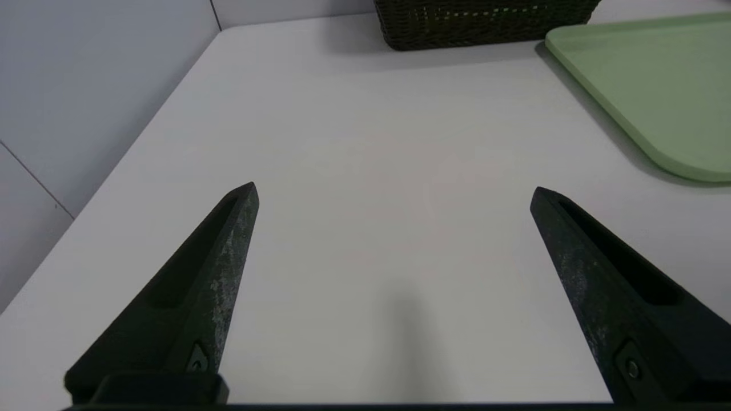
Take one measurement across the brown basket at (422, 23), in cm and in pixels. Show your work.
Actual size ~ 21.2 cm
Edge pixels: (381, 25), (565, 25)
Size in the image = 565 - 381 = 184 px
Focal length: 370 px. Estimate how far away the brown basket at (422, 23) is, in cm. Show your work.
Distance from the camera = focal length * actual size / size in the image = 370 * 21.2 / 184 = 42.6 cm
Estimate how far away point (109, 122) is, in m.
0.34
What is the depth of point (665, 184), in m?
0.24
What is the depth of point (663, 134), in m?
0.28
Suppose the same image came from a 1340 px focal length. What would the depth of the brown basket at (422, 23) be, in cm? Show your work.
Distance from the camera = focal length * actual size / size in the image = 1340 * 21.2 / 184 = 154.4 cm
